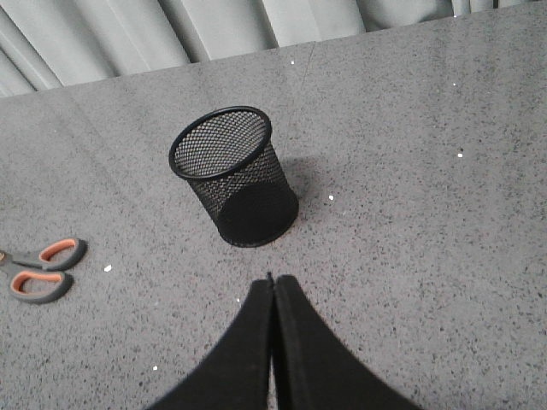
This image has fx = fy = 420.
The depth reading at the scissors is 44.1 cm.
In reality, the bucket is 7.3 cm wide.
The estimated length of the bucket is 12.4 cm.
